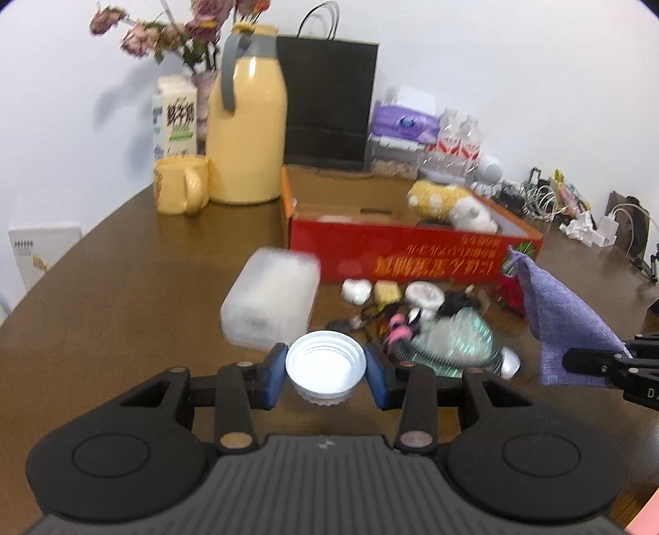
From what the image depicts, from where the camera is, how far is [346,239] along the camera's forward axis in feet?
0.933

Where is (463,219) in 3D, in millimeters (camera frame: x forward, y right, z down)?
(395, 188, -78)

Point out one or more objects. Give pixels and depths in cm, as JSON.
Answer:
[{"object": "white lid", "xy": [325, 364], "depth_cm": 13.6}, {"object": "table", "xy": [124, 268], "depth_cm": 29.7}]

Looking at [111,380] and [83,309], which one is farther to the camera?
[83,309]

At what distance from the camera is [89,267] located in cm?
28.8

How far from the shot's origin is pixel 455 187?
42.4cm

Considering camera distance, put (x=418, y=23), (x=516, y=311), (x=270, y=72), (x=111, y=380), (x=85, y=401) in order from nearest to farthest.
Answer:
(x=85, y=401)
(x=111, y=380)
(x=516, y=311)
(x=270, y=72)
(x=418, y=23)

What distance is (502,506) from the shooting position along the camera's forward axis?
0.117ft

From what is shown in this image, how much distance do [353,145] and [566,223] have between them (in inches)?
25.91

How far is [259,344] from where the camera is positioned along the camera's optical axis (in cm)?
22.4

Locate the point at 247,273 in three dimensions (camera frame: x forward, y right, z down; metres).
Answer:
(0.240, -0.064, -0.002)

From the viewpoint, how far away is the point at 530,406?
6.4 centimetres

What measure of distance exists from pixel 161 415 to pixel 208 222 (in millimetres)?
397

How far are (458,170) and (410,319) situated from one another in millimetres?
624

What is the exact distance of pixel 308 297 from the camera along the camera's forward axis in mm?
238

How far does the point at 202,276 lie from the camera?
0.302 m

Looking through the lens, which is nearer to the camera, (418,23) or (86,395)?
(86,395)

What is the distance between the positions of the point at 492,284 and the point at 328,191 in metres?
0.289
